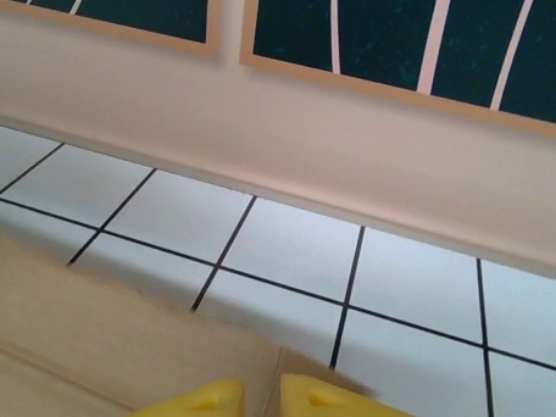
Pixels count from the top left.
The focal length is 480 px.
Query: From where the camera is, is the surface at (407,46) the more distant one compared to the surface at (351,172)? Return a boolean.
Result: False
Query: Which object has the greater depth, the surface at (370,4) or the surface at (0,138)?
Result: The surface at (0,138), it's more distant.
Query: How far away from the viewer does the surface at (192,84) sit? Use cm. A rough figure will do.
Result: 44 centimetres from the camera.
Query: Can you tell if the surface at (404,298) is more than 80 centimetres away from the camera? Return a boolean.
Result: False
